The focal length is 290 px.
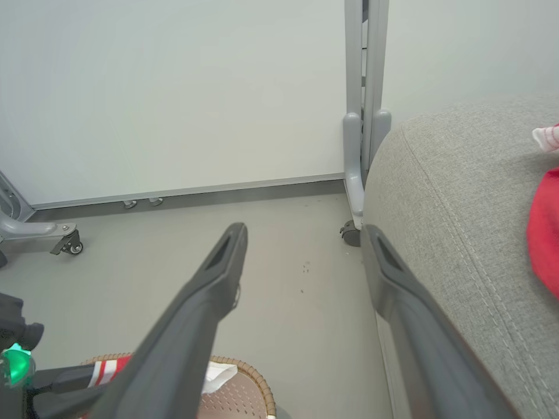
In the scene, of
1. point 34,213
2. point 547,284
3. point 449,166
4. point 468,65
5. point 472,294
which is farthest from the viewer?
point 34,213

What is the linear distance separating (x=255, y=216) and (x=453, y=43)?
0.591 metres

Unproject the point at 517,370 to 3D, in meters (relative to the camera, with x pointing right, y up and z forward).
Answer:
(0.130, -0.088, 0.146)

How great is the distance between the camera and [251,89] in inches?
24.69

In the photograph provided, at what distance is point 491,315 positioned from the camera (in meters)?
0.171

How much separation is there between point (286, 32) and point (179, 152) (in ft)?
1.246

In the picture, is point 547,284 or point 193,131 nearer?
point 547,284

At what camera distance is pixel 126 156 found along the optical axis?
2.461 ft

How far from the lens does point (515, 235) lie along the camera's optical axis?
7.47 inches

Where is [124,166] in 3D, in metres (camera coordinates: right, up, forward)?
(-0.409, 0.113, 0.772)

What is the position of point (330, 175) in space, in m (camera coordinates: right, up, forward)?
(0.135, 0.090, 0.753)

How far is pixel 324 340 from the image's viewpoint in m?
0.501

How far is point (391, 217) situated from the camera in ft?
1.023

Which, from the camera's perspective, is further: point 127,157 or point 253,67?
point 127,157

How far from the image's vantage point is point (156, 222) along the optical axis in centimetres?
84.3

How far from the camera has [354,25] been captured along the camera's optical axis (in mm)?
538

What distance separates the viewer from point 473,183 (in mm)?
240

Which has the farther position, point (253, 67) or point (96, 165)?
point (96, 165)

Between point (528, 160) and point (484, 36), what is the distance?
457 mm

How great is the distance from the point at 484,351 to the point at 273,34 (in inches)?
23.52

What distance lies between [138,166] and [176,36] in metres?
0.347

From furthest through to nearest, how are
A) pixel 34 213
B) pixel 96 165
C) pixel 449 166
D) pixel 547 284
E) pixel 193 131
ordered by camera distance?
pixel 34 213 → pixel 96 165 → pixel 193 131 → pixel 449 166 → pixel 547 284

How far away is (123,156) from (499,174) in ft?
2.604
